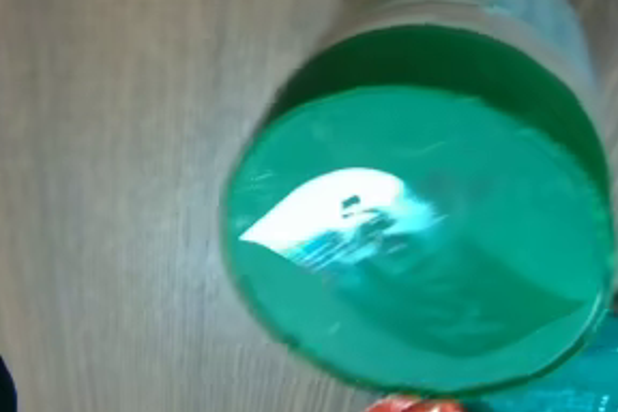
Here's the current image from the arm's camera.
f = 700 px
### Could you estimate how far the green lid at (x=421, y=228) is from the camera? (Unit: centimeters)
11 cm

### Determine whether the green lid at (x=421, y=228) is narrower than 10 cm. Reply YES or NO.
YES

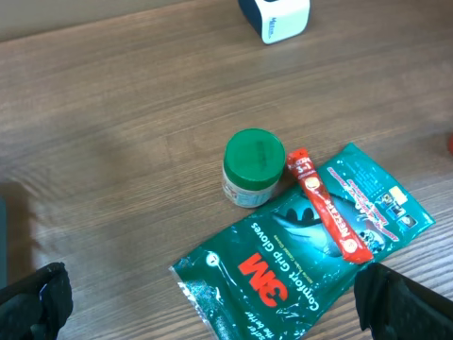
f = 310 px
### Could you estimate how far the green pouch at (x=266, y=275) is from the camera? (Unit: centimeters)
34 cm

